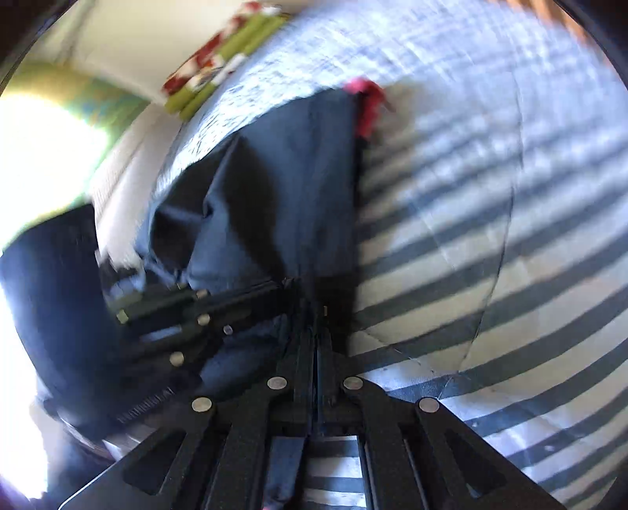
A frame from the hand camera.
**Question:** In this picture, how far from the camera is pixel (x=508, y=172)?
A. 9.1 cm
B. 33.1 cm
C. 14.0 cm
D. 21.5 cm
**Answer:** A. 9.1 cm

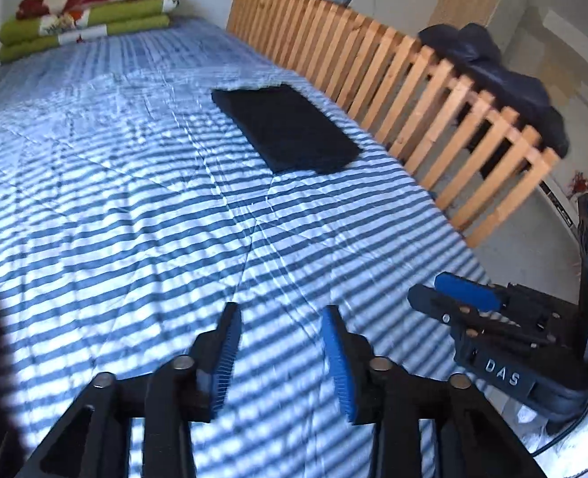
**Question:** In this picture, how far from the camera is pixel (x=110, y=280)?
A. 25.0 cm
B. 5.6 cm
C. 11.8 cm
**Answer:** A. 25.0 cm

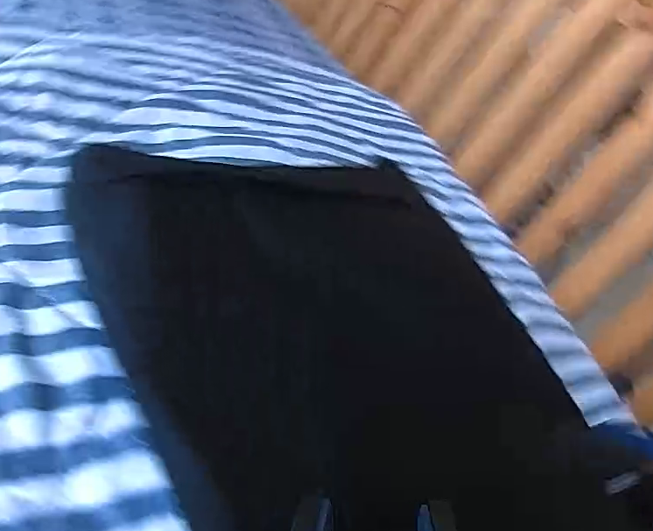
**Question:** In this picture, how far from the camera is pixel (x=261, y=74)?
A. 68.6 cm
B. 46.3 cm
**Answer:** B. 46.3 cm

